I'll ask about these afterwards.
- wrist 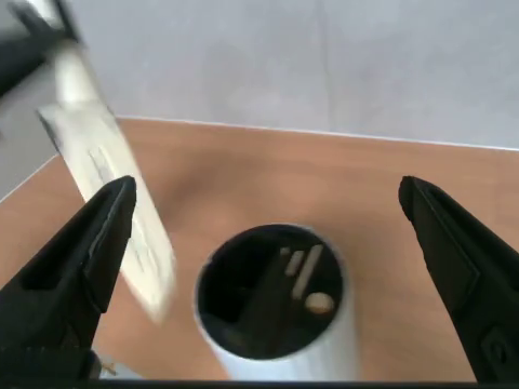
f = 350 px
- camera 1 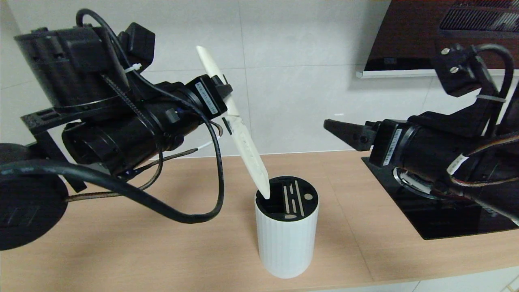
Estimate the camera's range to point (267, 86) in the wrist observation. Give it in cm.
Approximately 75.6 cm
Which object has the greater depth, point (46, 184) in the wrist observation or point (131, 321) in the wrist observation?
Point (46, 184) in the wrist observation
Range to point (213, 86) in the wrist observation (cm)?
Approximately 82.3 cm
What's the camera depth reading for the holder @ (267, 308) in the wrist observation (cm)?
Approximately 32.2 cm
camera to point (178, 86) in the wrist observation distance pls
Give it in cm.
Approximately 87.1 cm
